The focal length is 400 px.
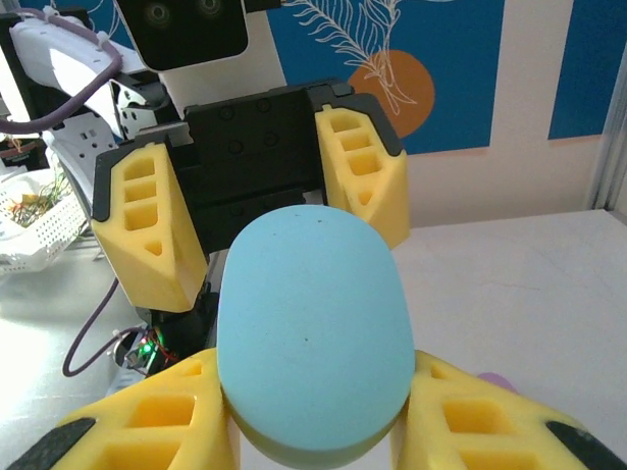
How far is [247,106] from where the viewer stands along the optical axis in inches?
6.67

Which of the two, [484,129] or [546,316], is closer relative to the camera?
[546,316]

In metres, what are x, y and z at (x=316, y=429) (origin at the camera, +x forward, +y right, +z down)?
(0.068, 0.001, 0.033)

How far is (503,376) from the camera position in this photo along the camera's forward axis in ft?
1.551

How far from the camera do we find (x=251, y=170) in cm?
18.1

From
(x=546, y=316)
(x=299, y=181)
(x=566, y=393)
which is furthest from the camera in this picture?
(x=546, y=316)

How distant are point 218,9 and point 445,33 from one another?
2.023ft

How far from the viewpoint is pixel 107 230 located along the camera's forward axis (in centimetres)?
12.3

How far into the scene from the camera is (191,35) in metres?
0.143

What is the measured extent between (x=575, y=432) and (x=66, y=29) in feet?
1.507

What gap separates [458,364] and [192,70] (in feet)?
1.526

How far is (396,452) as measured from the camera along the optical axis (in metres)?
0.065

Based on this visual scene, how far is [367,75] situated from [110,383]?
61.6 centimetres

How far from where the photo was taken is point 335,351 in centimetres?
7.5

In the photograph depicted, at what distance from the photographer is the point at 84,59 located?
1.054 ft

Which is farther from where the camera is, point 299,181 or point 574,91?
point 574,91

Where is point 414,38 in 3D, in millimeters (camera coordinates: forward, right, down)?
(650, 165, -322)

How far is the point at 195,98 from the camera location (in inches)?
6.87

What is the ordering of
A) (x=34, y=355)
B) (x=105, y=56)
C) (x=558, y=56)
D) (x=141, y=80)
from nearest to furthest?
(x=141, y=80), (x=105, y=56), (x=34, y=355), (x=558, y=56)

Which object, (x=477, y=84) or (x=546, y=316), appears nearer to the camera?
(x=546, y=316)

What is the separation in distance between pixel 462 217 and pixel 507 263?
19.4 centimetres

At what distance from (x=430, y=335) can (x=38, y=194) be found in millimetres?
969

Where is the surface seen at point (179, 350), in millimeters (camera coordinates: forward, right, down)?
(552, -184, 159)
